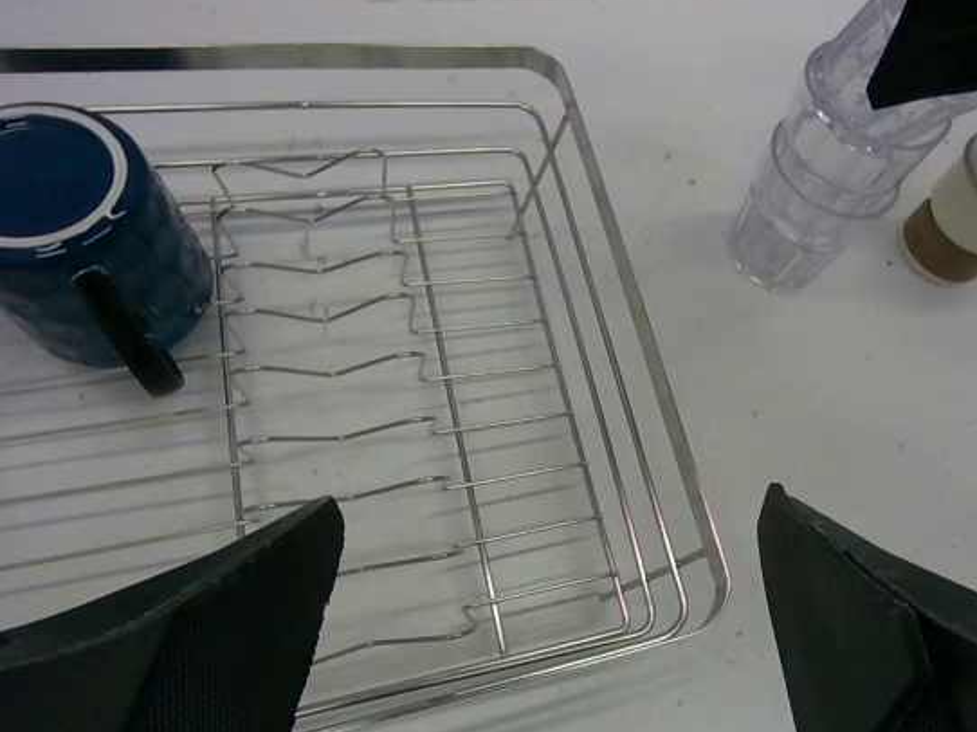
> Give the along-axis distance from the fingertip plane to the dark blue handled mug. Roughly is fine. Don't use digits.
fifteen centimetres
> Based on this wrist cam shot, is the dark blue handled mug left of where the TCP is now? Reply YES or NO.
YES
